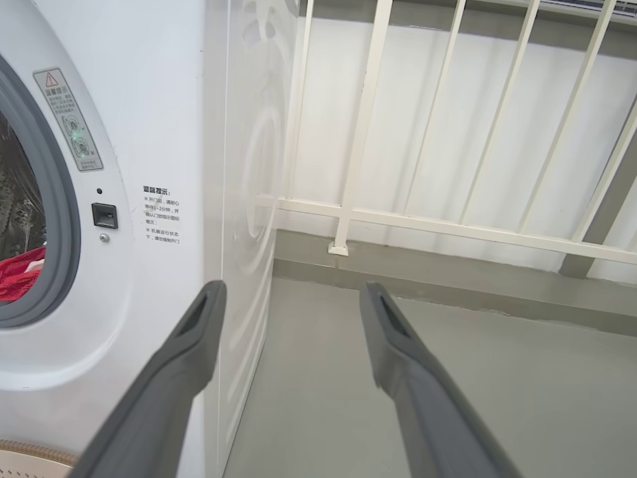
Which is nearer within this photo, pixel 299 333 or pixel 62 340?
pixel 62 340

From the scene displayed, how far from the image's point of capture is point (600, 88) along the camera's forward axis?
1.05 metres

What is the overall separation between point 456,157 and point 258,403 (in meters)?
0.91

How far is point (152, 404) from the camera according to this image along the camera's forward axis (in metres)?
0.06

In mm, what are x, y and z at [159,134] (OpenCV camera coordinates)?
(-116, -76, 233)

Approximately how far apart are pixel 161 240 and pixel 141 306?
75mm

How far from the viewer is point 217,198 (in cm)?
28.2

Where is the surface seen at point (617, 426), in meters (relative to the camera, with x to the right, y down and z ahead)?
(0.602, 0.379, 0.718)

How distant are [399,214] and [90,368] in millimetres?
948

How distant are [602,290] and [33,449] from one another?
1.49 metres

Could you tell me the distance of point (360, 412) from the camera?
0.67 metres

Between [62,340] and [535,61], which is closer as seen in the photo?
[62,340]

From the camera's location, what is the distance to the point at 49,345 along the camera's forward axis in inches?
13.60

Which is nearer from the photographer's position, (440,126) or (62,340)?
(62,340)

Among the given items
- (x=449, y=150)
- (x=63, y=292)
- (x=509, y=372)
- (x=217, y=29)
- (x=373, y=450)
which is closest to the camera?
(x=217, y=29)

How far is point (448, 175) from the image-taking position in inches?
44.03

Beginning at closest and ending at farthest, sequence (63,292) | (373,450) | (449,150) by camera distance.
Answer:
(63,292), (373,450), (449,150)

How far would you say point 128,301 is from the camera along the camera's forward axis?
0.978 ft

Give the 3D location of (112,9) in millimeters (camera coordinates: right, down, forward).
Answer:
(-135, -151, 202)

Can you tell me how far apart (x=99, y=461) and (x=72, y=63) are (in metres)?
0.28

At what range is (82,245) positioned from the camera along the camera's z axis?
0.29 m

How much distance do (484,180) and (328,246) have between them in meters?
0.54

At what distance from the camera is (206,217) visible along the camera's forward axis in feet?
0.88
